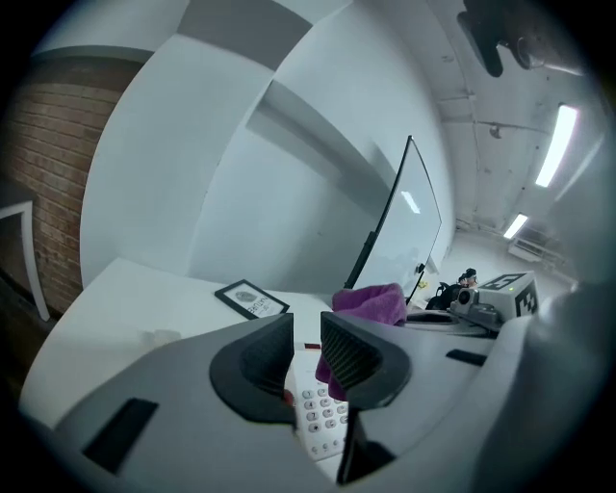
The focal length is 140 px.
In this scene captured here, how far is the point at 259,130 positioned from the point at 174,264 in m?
0.598

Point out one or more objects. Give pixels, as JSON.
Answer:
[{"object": "desk phone", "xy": [316, 419]}]

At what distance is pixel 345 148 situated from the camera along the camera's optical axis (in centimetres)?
63.2

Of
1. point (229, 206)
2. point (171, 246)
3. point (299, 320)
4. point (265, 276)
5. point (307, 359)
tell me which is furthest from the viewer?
point (265, 276)

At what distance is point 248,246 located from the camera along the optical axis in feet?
2.133

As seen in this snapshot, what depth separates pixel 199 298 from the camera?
1.089ft

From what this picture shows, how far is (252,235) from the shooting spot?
0.643m

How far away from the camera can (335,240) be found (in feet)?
3.002

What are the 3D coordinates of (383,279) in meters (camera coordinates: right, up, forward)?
(0.464, -0.223, 0.799)

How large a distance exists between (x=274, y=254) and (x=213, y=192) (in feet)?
1.326

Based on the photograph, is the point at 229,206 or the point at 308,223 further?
the point at 308,223

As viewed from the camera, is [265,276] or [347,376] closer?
[347,376]

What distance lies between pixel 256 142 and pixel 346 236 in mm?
751

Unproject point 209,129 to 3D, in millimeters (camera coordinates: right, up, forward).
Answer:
(-269, 315, 299)

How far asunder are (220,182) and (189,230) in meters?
0.255

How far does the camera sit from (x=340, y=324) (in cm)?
9.1

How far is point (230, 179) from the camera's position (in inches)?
20.65

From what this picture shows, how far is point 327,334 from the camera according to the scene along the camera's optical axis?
102 mm
